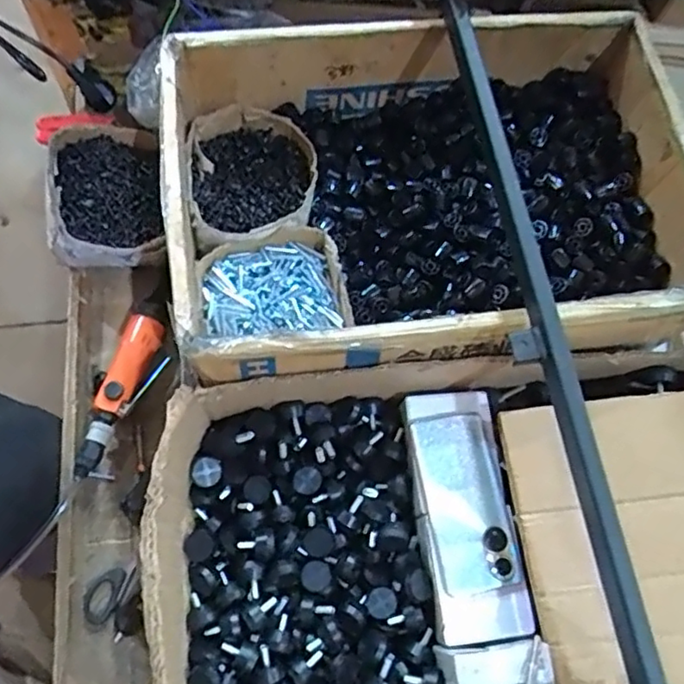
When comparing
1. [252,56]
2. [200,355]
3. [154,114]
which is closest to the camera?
[200,355]

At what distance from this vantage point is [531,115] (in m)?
0.71

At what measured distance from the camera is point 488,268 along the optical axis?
0.66 m

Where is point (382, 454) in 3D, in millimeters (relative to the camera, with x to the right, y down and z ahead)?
(40, 111, 615)

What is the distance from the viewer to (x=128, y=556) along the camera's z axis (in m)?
0.66

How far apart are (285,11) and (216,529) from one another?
0.61m

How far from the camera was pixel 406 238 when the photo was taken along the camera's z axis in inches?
27.43

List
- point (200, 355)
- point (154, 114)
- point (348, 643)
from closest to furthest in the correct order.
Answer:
point (200, 355)
point (348, 643)
point (154, 114)

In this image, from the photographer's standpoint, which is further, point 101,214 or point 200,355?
point 101,214

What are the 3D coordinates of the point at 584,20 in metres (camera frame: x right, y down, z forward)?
(0.264, -0.351, 0.676)

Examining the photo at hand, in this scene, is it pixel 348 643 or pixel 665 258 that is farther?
pixel 665 258

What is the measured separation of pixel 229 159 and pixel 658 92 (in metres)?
0.47

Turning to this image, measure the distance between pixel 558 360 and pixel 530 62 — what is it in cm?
42.2

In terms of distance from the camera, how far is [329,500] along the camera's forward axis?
0.60m

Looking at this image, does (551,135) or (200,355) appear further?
(551,135)

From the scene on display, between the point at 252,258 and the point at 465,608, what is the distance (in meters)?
0.40

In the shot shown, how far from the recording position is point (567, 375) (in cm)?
49.8

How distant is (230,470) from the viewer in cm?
59.7

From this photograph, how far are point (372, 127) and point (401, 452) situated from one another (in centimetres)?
39.2

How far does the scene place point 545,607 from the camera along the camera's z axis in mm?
531

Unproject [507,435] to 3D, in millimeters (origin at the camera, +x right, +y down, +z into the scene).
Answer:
(155, 87, 584)

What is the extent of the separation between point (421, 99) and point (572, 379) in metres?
0.42

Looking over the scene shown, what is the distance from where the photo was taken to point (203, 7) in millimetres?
727
